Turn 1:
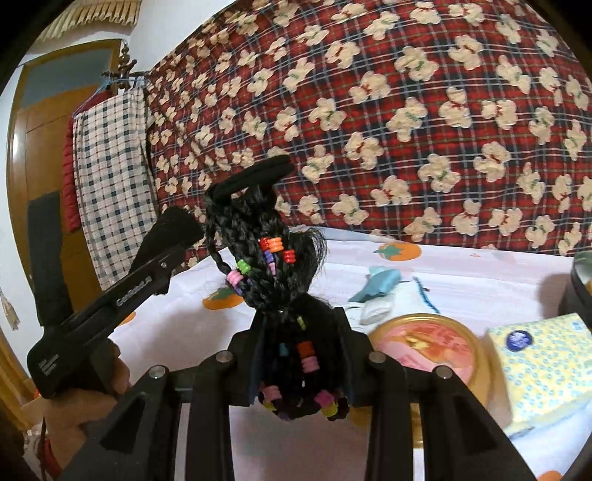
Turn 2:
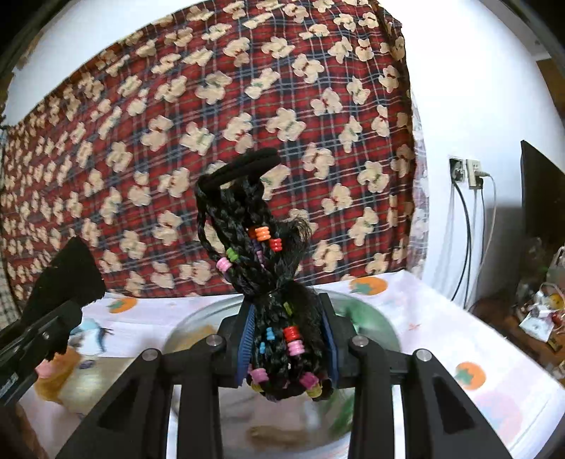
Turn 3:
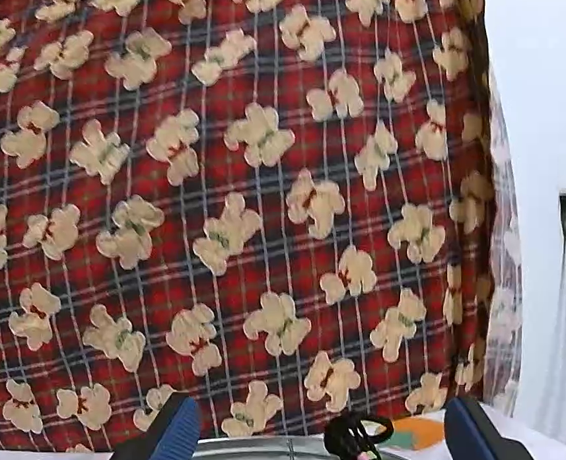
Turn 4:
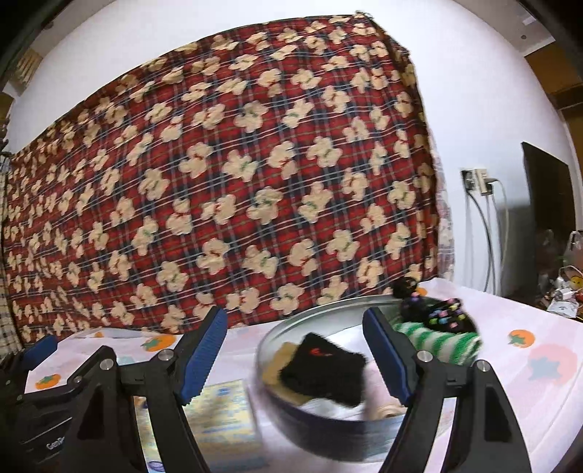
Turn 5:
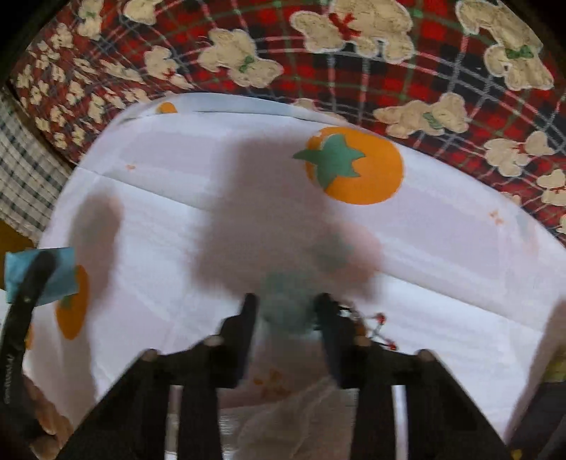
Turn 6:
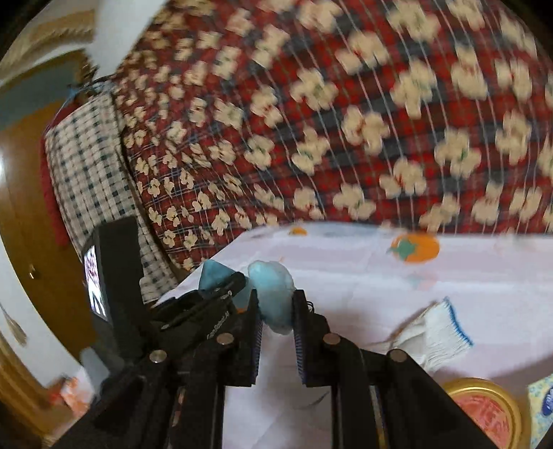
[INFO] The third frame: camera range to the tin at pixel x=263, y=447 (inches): 12.1
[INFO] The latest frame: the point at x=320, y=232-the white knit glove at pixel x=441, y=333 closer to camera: white knit glove at pixel x=441, y=333
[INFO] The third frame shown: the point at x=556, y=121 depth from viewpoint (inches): 21.9
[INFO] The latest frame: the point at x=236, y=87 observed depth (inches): 14.3
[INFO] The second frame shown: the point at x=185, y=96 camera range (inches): 13.4
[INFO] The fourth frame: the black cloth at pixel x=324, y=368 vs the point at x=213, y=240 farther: point at x=213, y=240
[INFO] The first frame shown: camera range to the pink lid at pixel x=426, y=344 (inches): 5.4
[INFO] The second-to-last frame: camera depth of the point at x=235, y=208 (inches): 6.4
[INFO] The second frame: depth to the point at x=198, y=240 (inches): 17.1
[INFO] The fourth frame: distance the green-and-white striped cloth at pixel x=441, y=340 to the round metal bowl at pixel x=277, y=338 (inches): 8.4
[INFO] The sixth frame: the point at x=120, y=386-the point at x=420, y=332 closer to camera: point at x=120, y=386
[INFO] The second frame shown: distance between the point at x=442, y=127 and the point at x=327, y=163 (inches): 15.9
